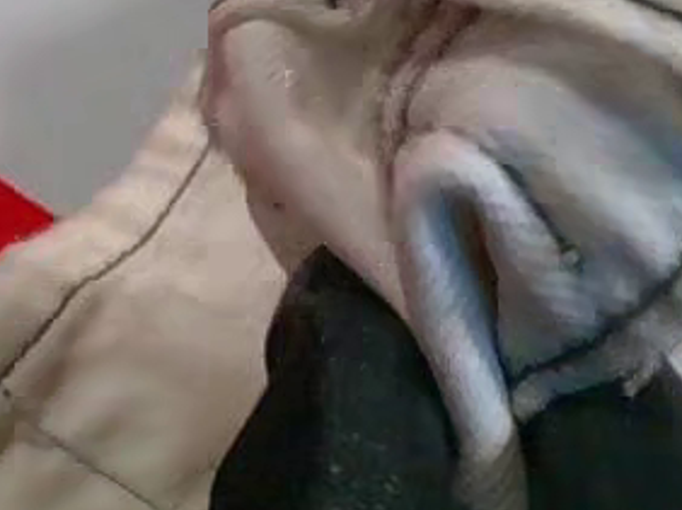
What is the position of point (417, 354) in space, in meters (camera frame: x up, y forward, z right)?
(-0.007, 0.069, 0.005)

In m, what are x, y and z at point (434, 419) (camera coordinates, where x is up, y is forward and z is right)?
(-0.011, 0.066, 0.006)

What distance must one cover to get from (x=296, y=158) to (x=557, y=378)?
34 mm

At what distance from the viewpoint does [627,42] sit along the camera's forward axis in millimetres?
65

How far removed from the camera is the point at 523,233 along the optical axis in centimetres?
6.4

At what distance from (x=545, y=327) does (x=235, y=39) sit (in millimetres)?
52

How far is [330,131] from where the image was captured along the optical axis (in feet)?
0.287

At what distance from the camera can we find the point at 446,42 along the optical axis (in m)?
0.079

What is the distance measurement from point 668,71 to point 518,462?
2.8 cm

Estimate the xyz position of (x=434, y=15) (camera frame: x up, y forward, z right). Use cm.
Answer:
(2.0, 8.2, 0.8)

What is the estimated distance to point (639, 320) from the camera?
0.065 m

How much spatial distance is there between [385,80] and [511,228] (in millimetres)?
25

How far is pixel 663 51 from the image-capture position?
64 mm

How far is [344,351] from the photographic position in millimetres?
68

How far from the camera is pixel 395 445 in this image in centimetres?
6.2

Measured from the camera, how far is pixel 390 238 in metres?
0.072
